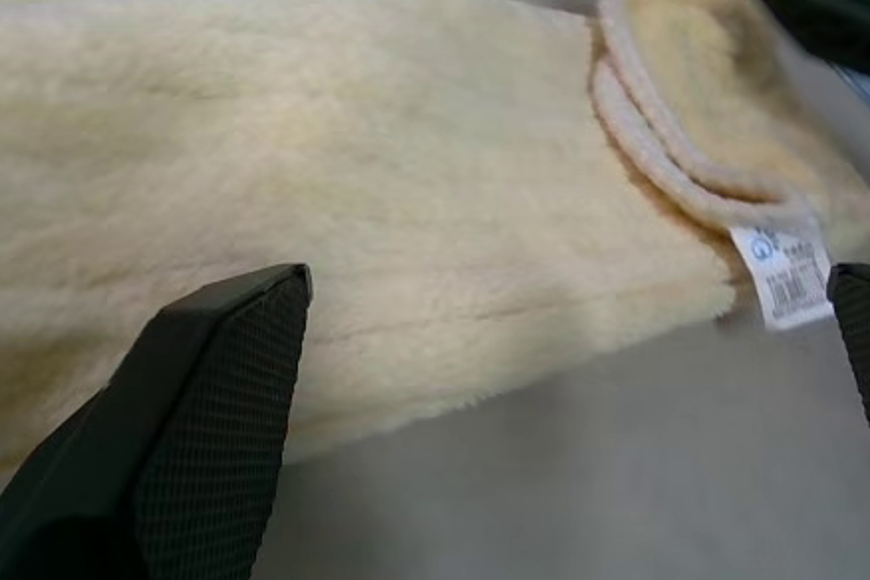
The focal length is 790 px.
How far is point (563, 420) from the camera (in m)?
0.18
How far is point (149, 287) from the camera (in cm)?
12.4
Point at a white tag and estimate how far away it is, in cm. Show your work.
Position in the image: (787, 265)
Opposite edges: (774, 230), (805, 323)
Span in pixels = √((805 - 774)² + (323 - 230)²) = 98 px
True span ≈ 3.0 cm
Depth = focal length · true span / span in pixels = 790 · 3.0 / 98 = 24.2 cm
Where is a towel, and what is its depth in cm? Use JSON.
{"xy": [102, 128], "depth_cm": 13.4}
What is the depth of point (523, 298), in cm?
18.1
